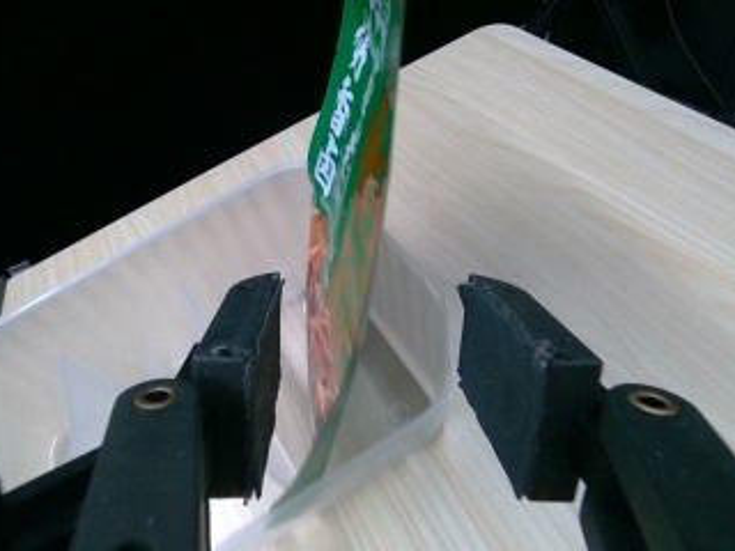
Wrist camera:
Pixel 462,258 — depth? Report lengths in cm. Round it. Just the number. 33
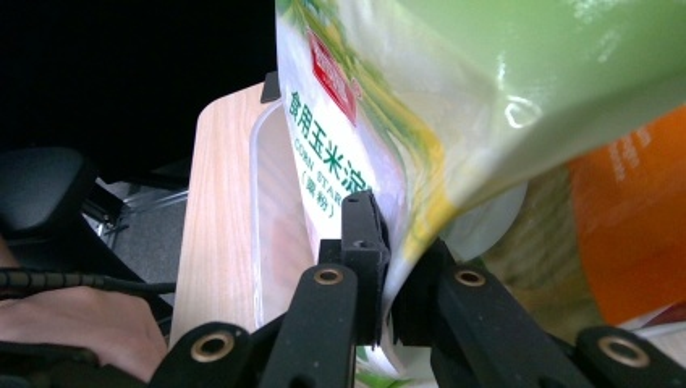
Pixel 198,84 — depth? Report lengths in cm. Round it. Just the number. 92
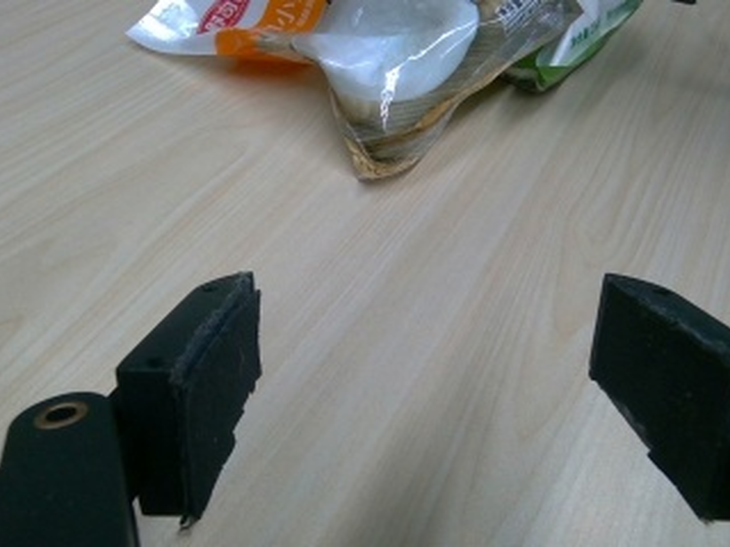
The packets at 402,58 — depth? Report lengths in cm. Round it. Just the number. 22
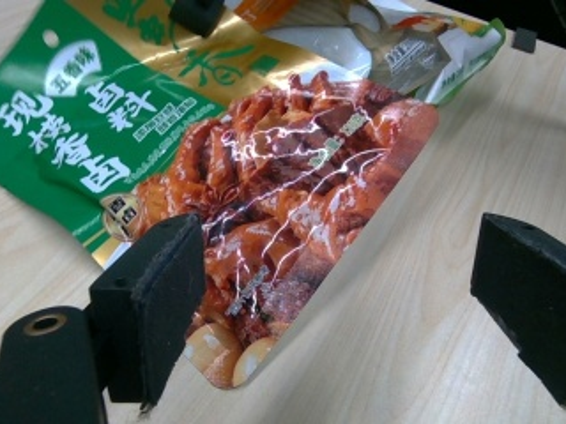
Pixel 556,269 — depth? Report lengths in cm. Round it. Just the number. 7
